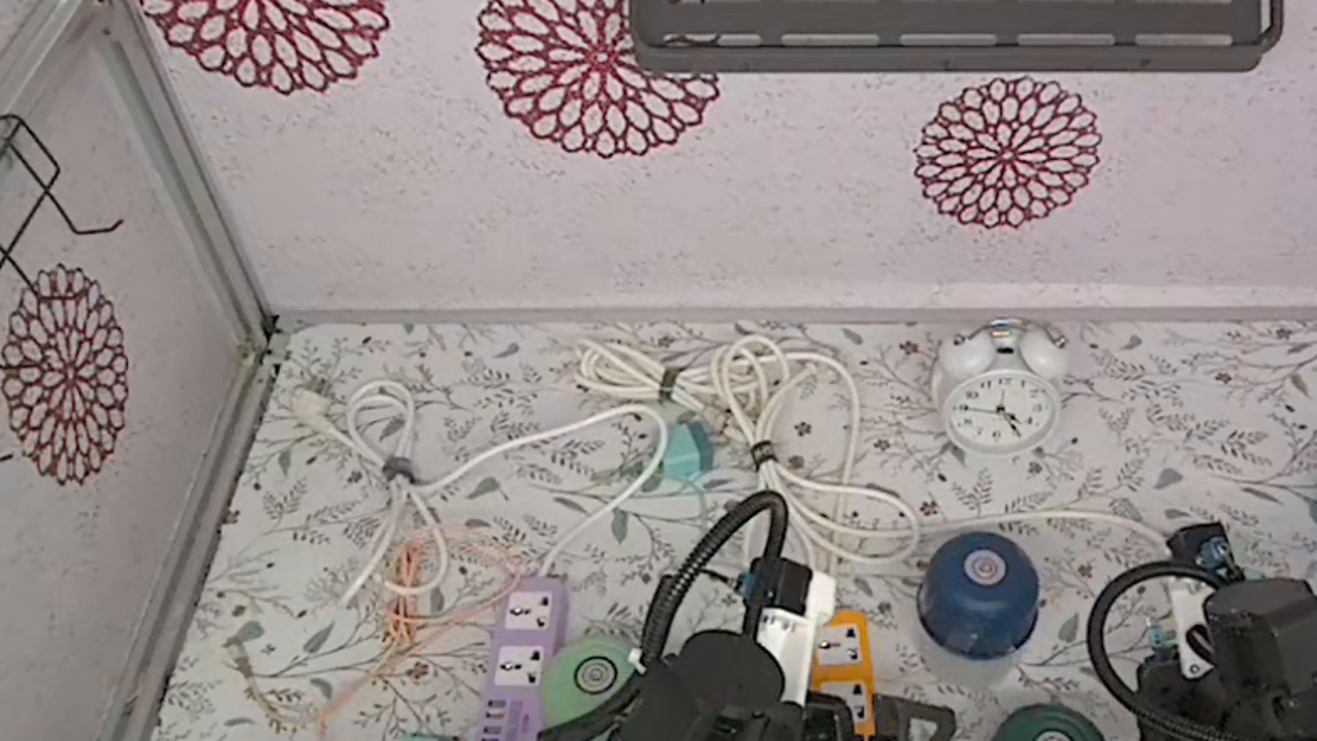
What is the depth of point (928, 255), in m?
1.239
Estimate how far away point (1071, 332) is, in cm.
123.7
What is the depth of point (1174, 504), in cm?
110.4
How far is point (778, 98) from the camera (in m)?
1.101
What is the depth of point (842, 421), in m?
1.151
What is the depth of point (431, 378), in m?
1.192
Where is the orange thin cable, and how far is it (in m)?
(435, 578), 1.046 m
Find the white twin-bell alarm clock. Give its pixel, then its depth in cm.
(999, 401), 108.4 cm
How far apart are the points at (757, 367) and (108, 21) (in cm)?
59.4
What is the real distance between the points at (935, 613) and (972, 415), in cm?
22.5
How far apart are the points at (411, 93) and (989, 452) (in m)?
0.595
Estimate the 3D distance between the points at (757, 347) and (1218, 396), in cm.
43.8
